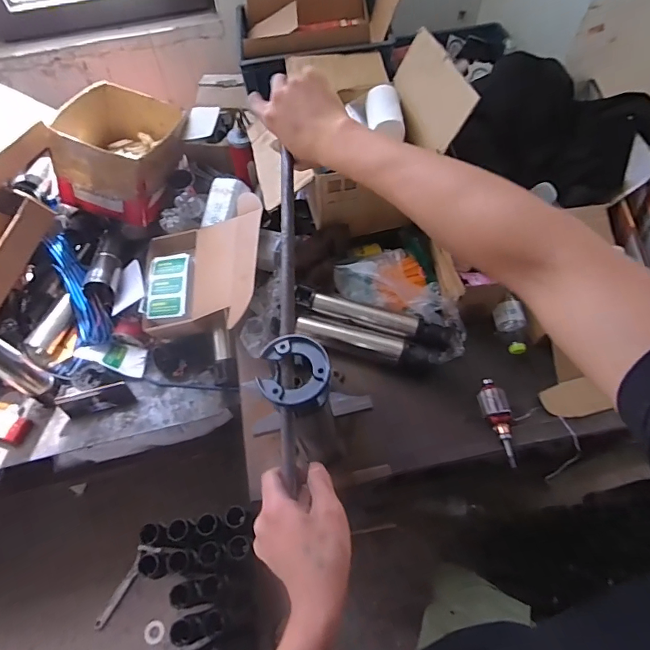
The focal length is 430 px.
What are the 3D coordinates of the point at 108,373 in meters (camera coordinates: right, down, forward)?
(-0.531, 0.118, 1.045)

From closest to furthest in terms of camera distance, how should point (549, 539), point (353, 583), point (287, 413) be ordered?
1. point (287, 413)
2. point (549, 539)
3. point (353, 583)

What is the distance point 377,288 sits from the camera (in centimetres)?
100.2

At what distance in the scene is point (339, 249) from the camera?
988mm

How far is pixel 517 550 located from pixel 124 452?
1.231m

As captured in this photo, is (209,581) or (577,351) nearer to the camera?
(577,351)

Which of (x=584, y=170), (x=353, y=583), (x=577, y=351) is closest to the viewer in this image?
(x=577, y=351)

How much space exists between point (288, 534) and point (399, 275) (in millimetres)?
649

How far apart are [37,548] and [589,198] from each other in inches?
79.53

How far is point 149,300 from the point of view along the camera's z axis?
3.467ft

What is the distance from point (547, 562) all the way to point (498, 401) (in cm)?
58.8

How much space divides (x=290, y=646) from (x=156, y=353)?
2.933 ft

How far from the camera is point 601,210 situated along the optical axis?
40.36 inches

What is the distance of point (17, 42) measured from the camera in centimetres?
130.1

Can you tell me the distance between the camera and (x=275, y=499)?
1.263 feet

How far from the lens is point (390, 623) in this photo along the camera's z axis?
1388mm

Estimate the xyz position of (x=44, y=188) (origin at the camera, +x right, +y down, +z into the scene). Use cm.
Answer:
(-81.9, -39.6, 124.3)

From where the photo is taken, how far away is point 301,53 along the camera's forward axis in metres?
1.093

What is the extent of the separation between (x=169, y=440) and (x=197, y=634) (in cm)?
55.7

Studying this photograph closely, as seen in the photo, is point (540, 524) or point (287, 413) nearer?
point (287, 413)

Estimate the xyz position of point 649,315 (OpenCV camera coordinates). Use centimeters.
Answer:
(20.5, -0.6, 27.0)

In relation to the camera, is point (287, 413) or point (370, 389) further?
point (370, 389)

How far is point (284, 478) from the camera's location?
42.2 cm
